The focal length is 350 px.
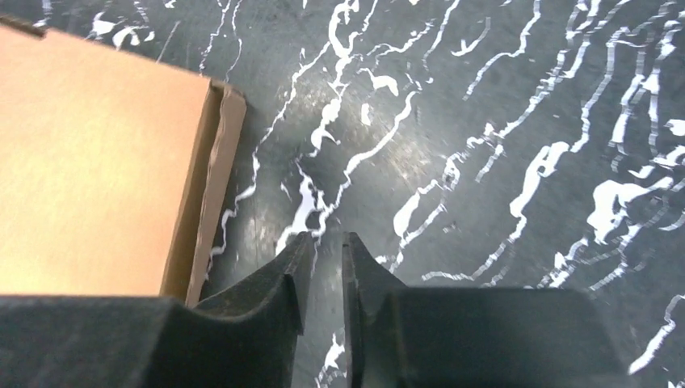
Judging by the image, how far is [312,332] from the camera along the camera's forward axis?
0.221 meters

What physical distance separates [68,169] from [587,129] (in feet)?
0.874

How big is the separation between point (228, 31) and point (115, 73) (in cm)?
7.6

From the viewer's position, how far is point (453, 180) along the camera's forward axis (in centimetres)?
20.9

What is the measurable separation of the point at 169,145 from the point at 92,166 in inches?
1.22

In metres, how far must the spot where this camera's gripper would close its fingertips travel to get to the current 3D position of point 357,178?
0.065

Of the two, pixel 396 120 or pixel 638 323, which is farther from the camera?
pixel 638 323

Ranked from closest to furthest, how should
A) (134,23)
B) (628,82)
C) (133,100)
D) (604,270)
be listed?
1. (133,100)
2. (134,23)
3. (628,82)
4. (604,270)

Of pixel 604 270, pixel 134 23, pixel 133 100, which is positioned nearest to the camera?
pixel 133 100

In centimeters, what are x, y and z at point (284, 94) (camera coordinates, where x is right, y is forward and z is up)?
(-3.3, 19.5, 5.7)

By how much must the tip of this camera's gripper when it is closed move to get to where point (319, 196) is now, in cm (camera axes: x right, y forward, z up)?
(-0.6, 5.7, 1.8)

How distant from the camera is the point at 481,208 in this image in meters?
0.214

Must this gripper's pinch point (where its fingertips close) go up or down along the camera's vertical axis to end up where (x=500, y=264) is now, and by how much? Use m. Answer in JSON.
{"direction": "down", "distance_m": 0.025}

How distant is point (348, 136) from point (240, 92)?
2.52 inches

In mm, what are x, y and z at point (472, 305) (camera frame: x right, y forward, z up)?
(12, 33, -10)

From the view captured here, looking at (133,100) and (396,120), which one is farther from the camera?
(396,120)

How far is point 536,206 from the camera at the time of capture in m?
0.216

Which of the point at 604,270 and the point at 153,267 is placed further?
the point at 604,270

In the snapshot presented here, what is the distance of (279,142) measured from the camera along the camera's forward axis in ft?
0.654

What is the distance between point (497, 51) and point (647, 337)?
0.719 feet

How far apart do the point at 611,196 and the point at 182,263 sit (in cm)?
25.0

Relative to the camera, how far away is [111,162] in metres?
0.135

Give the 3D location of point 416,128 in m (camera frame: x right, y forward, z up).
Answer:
(0.042, 0.203, 0.040)

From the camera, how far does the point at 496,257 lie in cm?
22.0

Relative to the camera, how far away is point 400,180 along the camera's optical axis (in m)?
0.207

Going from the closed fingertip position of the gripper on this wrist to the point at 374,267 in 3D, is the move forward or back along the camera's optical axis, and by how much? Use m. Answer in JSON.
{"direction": "back", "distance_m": 0.049}

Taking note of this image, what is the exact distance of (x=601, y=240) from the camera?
22.2 centimetres
